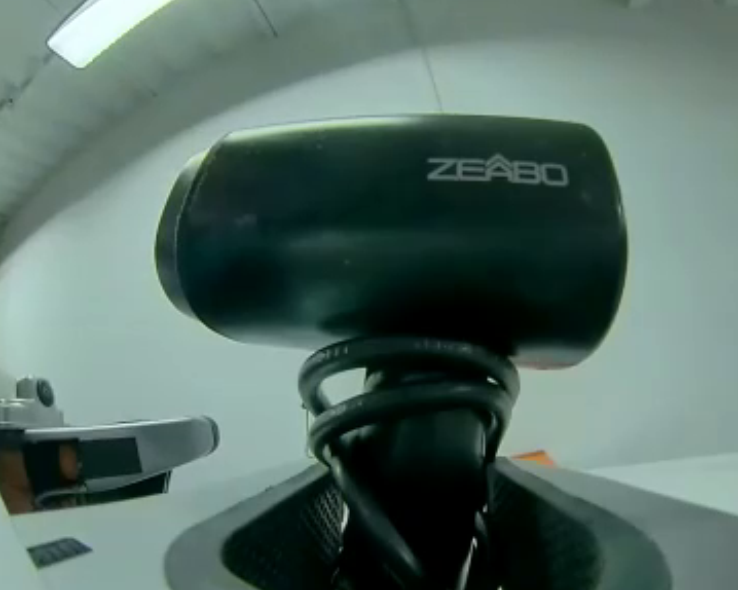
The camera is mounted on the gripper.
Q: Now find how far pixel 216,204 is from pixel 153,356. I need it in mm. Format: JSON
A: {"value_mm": 1234}
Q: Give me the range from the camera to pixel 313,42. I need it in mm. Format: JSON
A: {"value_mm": 1115}
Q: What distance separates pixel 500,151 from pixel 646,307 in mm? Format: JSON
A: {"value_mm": 920}
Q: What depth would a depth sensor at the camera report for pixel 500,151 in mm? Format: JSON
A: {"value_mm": 73}
